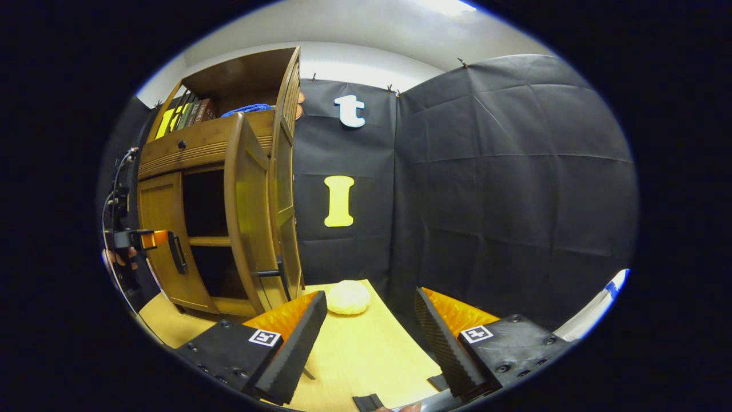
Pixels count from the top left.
Calculate the distance from the spot at (455,145) to the spot at (370,139). (in inches) No need to be exact. 19
Please tell me the depth of the spot at (249,258) as seen from the camera. (in inches) No need to be exact. 6
What depth would a depth sensor at the camera report for the spot at (460,190)? (in inches) No need to be exact. 27
Measure how far the spot at (331,155) and the spot at (460,190) are from each other. (in inches) No need to be exact. 25
Estimate how far from the lens the spot at (245,217) is. (in inches) No need to be exact. 6
Which is farther away in this picture, the spot at (512,198) or the spot at (455,145)? spot at (455,145)
